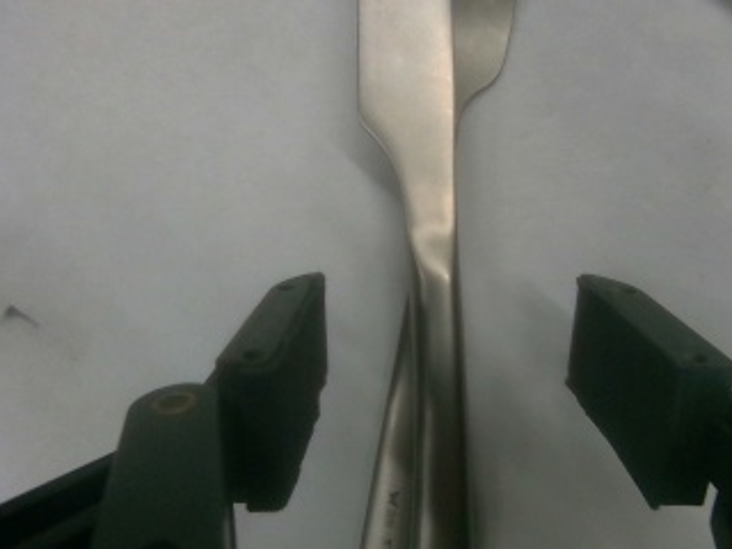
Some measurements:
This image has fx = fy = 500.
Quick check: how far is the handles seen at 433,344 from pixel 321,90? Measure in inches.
2.7in

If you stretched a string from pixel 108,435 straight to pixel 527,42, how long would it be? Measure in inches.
5.7in

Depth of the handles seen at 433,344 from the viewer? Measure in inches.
4.6in

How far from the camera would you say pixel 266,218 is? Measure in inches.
5.0in

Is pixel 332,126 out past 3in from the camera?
yes

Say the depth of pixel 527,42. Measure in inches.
4.7in

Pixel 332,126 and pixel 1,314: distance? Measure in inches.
3.8in

